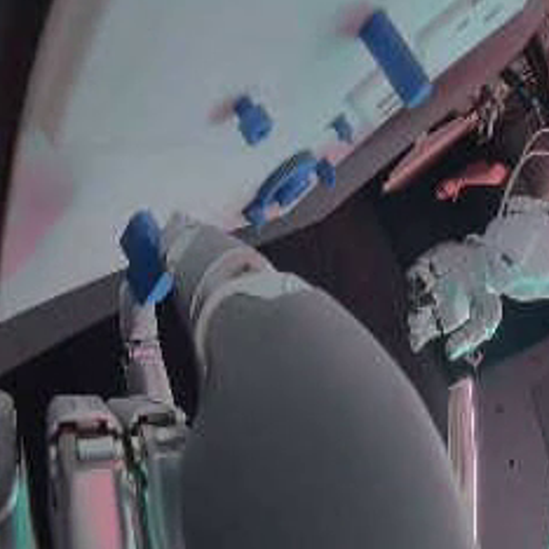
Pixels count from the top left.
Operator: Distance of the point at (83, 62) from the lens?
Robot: 0.065 meters
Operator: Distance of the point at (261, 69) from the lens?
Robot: 0.122 meters
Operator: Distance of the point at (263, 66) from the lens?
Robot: 0.122 meters
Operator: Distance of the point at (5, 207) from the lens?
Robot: 0.093 meters
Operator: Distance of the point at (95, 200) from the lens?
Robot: 0.132 meters
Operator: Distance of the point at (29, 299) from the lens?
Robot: 0.147 meters
